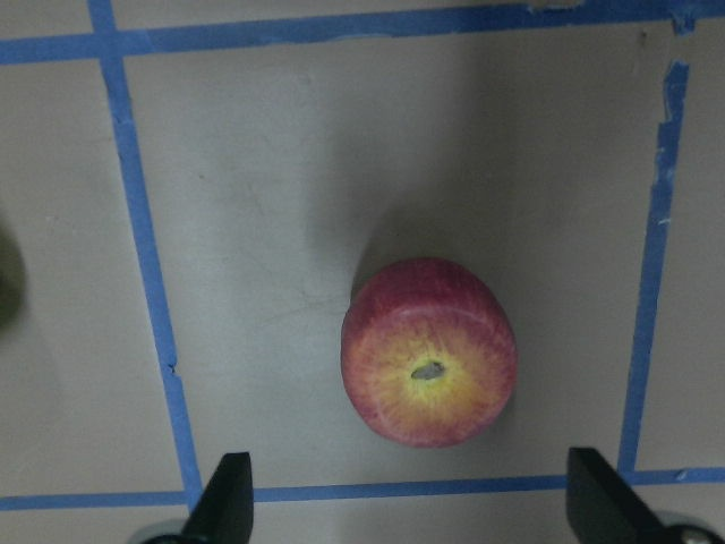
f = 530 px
What's the camera's distance to the spot at pixel (685, 373)? [metres] Reply in plain English.
=> The camera is 0.267m from the spot at pixel (685, 373).
Please compute the straight-line distance between the spot at pixel (496, 109) and the spot at pixel (503, 432). [metres] Reply in plain English.
=> 0.166m
which is nearer, the spot at pixel (503, 432) or the spot at pixel (514, 145)
Reply in plain English.
=> The spot at pixel (514, 145) is closer to the camera.
Is the gap between the camera and the spot at pixel (495, 308) smaller than 0.11m? (yes/no)
=> no
Which is the closer of the two, the spot at pixel (589, 434) or the spot at pixel (496, 109)? Reply in plain English.
=> The spot at pixel (496, 109) is nearer the lens.
Less than 0.5m between the lens and the spot at pixel (20, 282)? (yes/no)
=> yes
How distant is the spot at pixel (20, 282) from the spot at pixel (685, 373)? [metres] Reply in plain English.
=> Roughly 0.333m.
